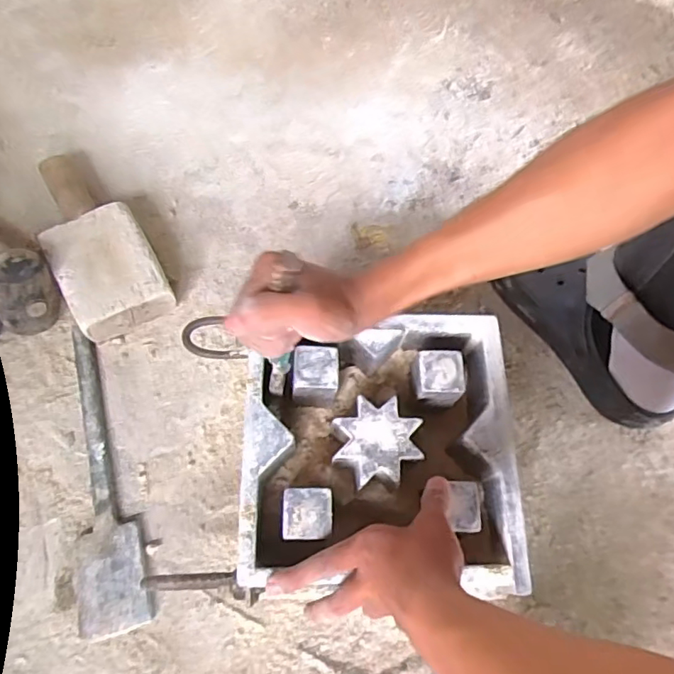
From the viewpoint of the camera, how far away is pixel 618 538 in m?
0.549

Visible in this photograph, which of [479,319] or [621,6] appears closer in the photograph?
[479,319]

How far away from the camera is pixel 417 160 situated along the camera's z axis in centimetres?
71.8

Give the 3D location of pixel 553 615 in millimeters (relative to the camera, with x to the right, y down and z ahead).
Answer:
(209, 269, 524)

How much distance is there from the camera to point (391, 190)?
27.44 inches

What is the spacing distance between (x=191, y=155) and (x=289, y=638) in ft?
1.887

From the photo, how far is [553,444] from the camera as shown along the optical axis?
0.590 metres

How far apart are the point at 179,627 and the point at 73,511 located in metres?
0.159

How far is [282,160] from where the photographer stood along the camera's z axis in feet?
2.301

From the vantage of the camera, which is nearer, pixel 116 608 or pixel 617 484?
pixel 116 608

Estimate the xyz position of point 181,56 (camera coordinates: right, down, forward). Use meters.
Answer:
(-0.216, -0.392, 0.757)

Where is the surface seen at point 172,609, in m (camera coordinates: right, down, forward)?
(-0.158, 0.260, 0.519)

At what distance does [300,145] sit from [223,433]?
1.264ft

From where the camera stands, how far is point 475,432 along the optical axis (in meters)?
0.461

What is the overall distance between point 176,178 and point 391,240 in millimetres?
291

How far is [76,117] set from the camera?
720 mm

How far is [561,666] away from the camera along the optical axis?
203 mm

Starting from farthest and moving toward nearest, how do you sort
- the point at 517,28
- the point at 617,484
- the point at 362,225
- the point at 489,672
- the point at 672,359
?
the point at 517,28, the point at 362,225, the point at 617,484, the point at 672,359, the point at 489,672

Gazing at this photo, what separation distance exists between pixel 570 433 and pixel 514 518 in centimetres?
19.5

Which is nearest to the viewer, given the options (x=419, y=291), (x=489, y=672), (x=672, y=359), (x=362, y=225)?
(x=489, y=672)

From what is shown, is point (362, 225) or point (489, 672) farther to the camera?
point (362, 225)

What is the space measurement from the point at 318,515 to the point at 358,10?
29.85 inches

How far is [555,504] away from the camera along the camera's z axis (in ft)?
1.858
